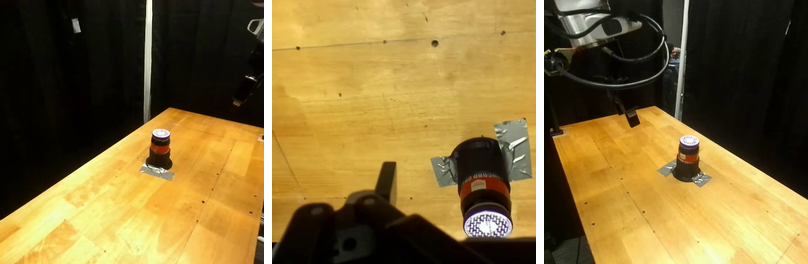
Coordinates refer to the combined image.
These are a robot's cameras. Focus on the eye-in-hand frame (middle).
Say which is nearer to the lens: the spot at pixel x=471, y=228 or the spot at pixel x=529, y=183.
The spot at pixel x=471, y=228.

how far away is the cup at x=482, y=162 from the camera in this shot
(in inches)
Around 17 inches.

What's the camera's distance to the spot at pixel x=321, y=175? (in inches)
Around 23 inches.

I need the actual distance from the spot at pixel x=471, y=228 to the cup at x=482, y=162, not the on-screen one. (in inches)
Around 4 inches.

From this vantage point, how far off is the spot at pixel x=296, y=121? (in inches)
Around 20 inches.

please estimate depth for the spot at pixel x=325, y=219
(in inches)
Around 4 inches.

Give me the range from the camera to the spot at pixel x=328, y=15. (in inches)
Around 16 inches.

